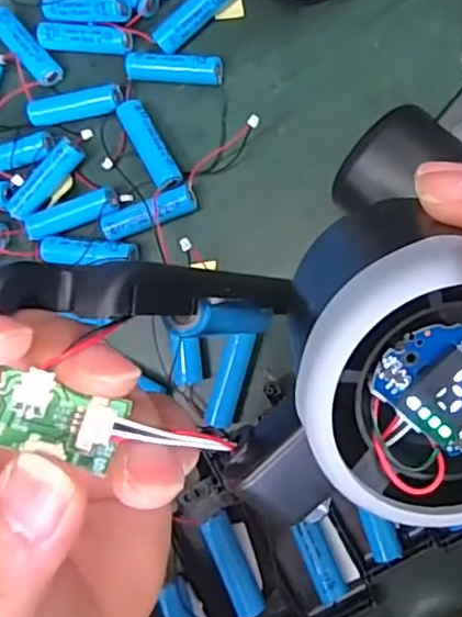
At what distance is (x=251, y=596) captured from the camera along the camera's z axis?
12.38 inches

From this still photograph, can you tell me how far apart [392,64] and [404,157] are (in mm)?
78

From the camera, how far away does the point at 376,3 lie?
304 mm

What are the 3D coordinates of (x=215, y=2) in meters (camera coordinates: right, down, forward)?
(-0.006, -0.160, 0.319)

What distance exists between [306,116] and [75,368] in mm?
226

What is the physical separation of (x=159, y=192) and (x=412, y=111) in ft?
0.446

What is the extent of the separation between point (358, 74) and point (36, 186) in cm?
17.9

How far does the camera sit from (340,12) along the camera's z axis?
310 millimetres

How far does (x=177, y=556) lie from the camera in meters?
0.334

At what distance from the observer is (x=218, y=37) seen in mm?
331

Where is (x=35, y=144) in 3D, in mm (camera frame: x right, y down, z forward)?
(-100, -89, 348)

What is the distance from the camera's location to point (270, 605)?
32.5 centimetres

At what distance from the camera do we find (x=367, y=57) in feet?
1.005

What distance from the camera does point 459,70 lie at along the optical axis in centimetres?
29.2

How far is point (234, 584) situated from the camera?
31.5 centimetres

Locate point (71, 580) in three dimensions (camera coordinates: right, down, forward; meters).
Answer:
(-0.035, 0.061, 0.158)
